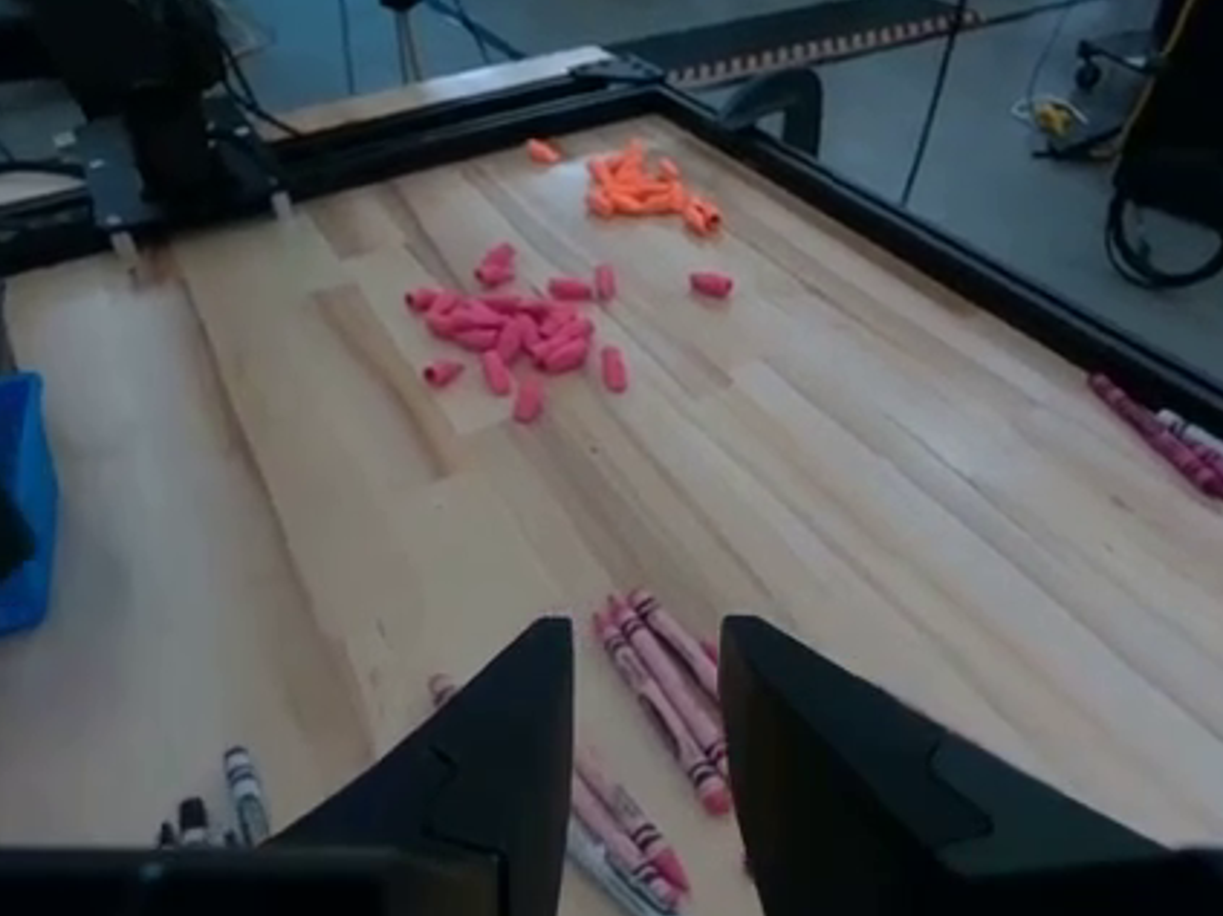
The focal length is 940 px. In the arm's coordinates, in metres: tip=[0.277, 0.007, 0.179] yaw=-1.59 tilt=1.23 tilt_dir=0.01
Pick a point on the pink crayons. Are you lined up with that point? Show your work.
Pink crayons: pixel (660, 680)
Where the gripper would land if it went straight down: below the image
Offset right in the image ≈ 0.009 m
Offset up in the image ≈ 0.139 m
Image right, in the arm's axes = (cos(yaw), sin(yaw)) = (cos(-1.59), sin(-1.59)) = (-0.019, -1.000)
Image up, in the arm's axes = (-sin(yaw), cos(yaw)) = (1.000, -0.019)
Move = offset right × image right + offset up × image up = 0.009 × (-0.019, -1.000) + 0.139 × (1.000, -0.019) = (0.139, -0.012) m
Target = tip + move = (0.277, 0.007) + (0.139, -0.012) = (0.416, -0.005) m
Length of the move = √(0.139² + (-0.012)²) = 0.140 m
Lined up (within 0.02 m)? 0.140 ≥ 0.02, so no
